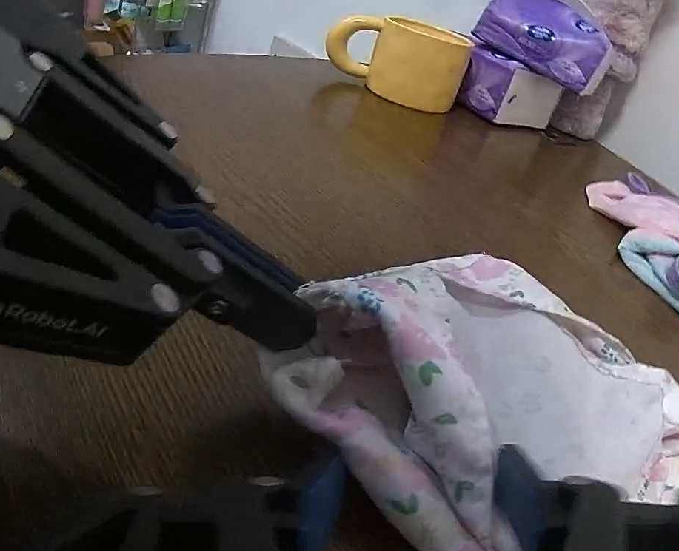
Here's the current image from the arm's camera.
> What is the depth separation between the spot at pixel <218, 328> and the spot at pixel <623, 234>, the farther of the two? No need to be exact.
20 centimeters
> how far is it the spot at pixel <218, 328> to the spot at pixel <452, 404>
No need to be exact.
10 centimeters
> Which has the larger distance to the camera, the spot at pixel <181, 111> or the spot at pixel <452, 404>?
the spot at pixel <181, 111>
